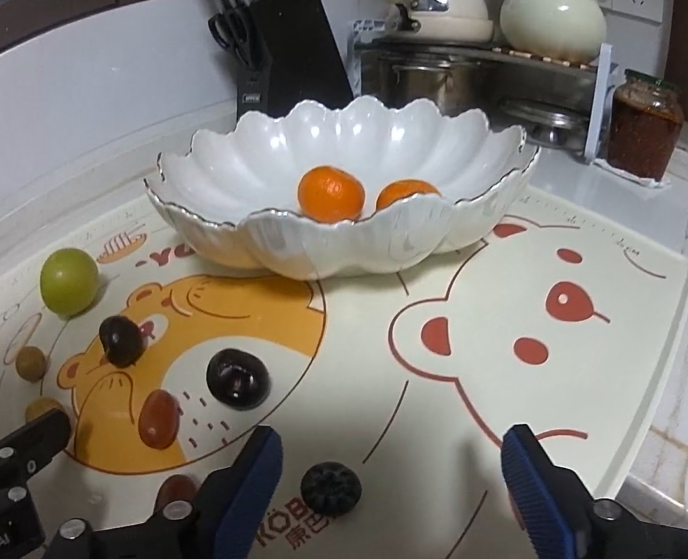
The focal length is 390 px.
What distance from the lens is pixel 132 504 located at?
0.13 m

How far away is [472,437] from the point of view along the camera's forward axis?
149mm

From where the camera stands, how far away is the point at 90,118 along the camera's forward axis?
1.355ft

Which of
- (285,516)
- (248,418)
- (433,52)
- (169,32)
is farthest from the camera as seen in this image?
(433,52)

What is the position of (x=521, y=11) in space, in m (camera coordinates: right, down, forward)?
(0.227, -0.387, 0.414)

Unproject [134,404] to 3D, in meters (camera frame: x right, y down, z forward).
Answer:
(-0.112, 0.061, 0.178)

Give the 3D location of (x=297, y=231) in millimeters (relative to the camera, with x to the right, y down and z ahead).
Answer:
(-21, -21, 173)

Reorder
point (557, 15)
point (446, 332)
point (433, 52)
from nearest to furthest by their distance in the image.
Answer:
point (446, 332)
point (557, 15)
point (433, 52)

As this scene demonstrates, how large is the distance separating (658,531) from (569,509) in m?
0.02

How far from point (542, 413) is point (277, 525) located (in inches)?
4.88

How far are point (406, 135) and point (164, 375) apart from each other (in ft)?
1.01

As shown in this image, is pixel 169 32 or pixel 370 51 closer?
pixel 169 32

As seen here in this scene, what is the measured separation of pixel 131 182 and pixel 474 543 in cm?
54.8

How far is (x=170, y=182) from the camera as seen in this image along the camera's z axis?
273 mm

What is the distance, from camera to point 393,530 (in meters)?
0.12

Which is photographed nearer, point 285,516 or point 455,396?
point 285,516

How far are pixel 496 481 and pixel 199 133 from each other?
353 millimetres

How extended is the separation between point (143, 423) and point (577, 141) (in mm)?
617

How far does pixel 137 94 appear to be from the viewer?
445 mm

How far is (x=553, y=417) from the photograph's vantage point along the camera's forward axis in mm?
151

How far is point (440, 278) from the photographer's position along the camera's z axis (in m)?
0.24

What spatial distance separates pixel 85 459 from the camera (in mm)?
150

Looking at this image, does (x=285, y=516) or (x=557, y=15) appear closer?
(x=285, y=516)
